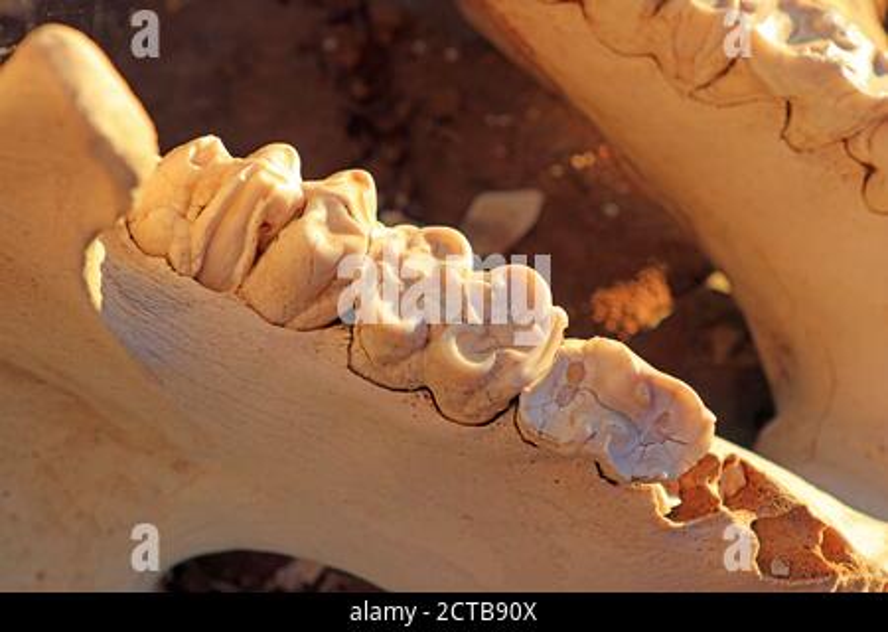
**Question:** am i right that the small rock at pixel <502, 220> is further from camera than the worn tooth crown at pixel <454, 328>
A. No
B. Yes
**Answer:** B

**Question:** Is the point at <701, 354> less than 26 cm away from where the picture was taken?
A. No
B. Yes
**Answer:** A

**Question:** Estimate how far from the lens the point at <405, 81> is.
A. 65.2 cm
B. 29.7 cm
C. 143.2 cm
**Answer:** A

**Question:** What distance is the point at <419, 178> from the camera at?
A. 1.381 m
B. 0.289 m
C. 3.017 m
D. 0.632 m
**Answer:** D

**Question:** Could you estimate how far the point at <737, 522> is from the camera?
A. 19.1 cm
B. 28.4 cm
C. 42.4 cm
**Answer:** C

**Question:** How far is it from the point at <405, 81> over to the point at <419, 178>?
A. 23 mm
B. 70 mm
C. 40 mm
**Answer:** C

